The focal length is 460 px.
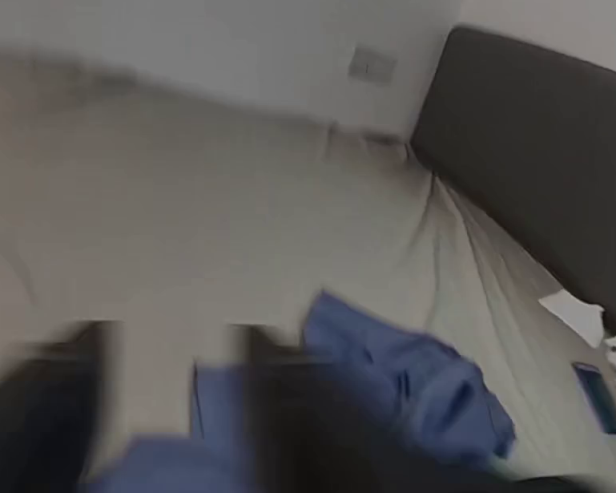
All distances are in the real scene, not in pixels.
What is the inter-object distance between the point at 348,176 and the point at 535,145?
1.771 ft

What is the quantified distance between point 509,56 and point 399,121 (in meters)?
0.51

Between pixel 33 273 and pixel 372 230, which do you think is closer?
pixel 33 273

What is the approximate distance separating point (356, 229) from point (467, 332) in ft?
1.04

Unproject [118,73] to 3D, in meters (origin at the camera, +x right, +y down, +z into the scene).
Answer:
(-0.578, -0.529, 1.248)

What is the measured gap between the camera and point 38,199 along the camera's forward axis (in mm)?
602

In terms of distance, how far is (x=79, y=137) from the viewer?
2.741 ft

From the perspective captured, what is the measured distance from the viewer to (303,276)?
0.72 m

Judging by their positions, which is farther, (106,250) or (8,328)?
(106,250)

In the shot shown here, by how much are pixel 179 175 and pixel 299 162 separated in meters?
0.41

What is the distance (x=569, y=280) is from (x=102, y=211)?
3.470 ft

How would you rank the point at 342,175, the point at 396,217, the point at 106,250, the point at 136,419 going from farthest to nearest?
1. the point at 342,175
2. the point at 396,217
3. the point at 106,250
4. the point at 136,419

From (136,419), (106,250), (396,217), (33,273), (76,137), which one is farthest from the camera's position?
(396,217)

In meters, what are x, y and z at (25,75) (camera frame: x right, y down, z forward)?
(-0.776, -0.453, 1.023)

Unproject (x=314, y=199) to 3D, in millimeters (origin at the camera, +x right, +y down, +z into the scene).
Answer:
(15, -103, 1011)

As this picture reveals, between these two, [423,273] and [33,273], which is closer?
[33,273]

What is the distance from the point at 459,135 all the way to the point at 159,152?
100.8 cm

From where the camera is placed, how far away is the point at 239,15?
4.172ft

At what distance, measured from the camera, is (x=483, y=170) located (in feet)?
4.47

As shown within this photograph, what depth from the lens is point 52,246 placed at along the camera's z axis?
53.2 cm

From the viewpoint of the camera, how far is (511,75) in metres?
1.26

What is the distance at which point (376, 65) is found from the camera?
151.8cm

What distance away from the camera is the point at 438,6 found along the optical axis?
4.840 ft
